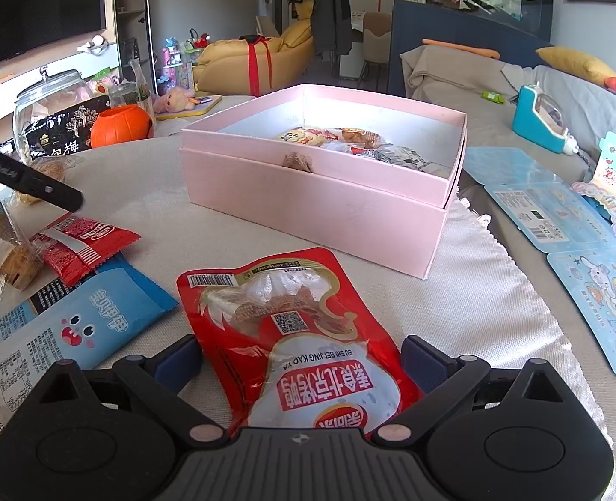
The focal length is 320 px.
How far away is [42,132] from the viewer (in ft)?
1.737

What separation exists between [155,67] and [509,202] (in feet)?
10.567

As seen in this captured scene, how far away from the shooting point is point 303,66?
1.716 metres

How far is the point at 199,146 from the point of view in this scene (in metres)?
0.217

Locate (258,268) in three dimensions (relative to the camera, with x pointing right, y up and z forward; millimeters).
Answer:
(-24, -8, 151)

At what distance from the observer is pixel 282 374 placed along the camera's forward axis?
0.100 meters

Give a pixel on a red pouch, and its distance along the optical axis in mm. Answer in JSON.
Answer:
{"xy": [296, 317], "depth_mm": 124}

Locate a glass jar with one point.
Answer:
[52, 99]

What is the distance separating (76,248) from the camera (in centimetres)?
18.5

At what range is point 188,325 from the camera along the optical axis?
6.34 inches

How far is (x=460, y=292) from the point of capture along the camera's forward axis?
7.08 inches

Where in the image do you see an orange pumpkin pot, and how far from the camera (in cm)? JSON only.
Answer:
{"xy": [123, 123], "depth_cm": 55.2}

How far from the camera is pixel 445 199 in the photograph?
15.6cm

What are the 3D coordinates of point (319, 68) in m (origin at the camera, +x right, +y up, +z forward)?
(0.158, 2.295, 3.556)

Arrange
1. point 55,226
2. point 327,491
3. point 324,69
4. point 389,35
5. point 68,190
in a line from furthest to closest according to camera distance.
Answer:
point 324,69
point 389,35
point 55,226
point 68,190
point 327,491

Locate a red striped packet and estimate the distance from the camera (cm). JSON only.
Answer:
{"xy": [81, 244], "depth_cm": 18.9}

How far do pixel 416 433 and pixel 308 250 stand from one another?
143 millimetres

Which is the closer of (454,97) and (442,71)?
(454,97)

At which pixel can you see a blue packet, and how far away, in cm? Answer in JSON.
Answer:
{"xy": [81, 330], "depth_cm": 13.9}

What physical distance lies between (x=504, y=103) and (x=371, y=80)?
2432mm

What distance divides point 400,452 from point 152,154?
40.4 centimetres

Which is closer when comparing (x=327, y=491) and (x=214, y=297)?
(x=327, y=491)

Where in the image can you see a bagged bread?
[10, 249]
